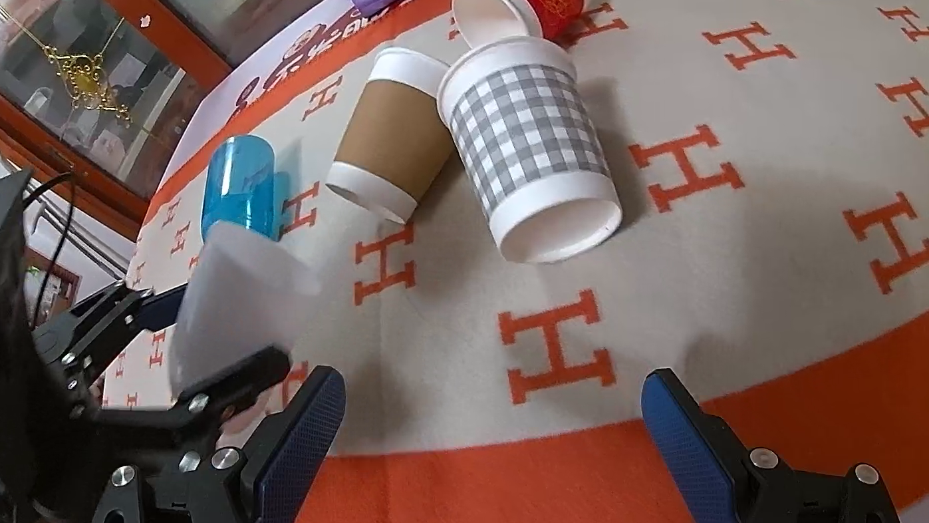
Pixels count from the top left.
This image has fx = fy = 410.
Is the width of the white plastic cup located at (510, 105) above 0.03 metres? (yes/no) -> Yes
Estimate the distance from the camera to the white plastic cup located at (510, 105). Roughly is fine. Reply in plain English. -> 0.15 metres from the camera.
